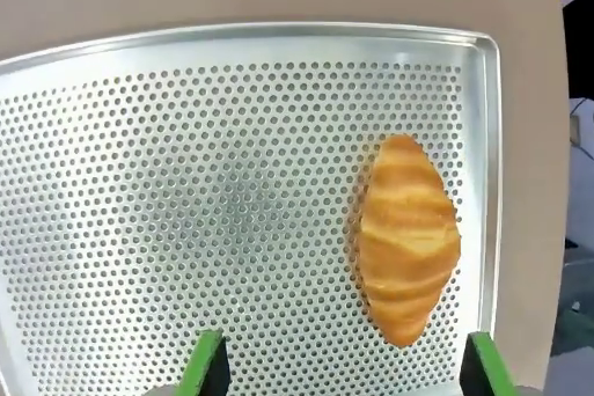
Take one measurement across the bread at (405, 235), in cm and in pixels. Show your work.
Physical size ≈ 14.5 cm
Opposite edges: (405, 134), (405, 346)
Size in pixels = 346 − 134 = 212 px
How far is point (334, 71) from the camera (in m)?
0.264
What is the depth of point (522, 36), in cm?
29.5
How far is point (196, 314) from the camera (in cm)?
27.6
